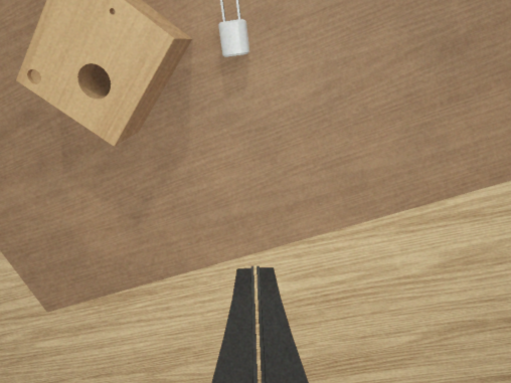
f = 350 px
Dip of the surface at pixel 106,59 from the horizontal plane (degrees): 0
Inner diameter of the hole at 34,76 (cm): 1.1
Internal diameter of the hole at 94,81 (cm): 2.7
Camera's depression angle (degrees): 67
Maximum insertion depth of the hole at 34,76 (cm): 0.5
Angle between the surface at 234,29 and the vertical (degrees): 88
